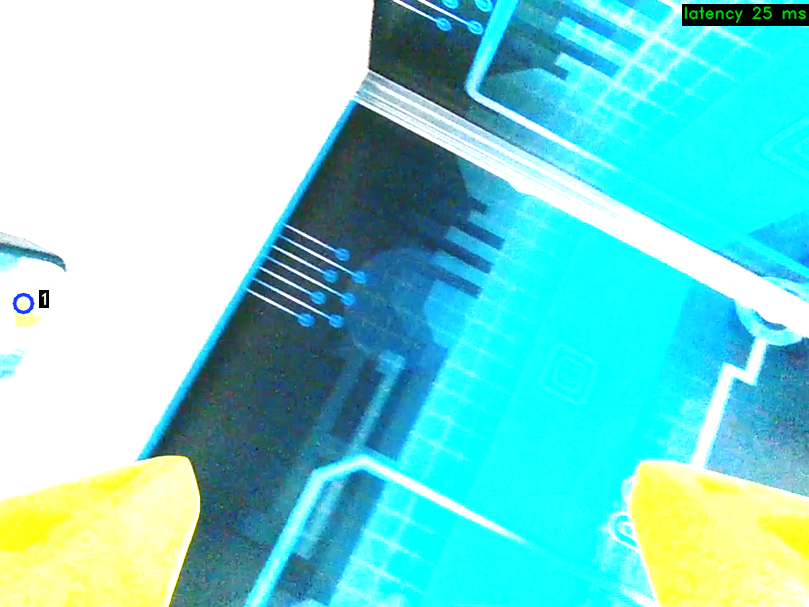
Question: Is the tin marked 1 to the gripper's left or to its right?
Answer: Left.

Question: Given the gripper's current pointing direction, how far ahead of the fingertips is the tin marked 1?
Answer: 73 mm.

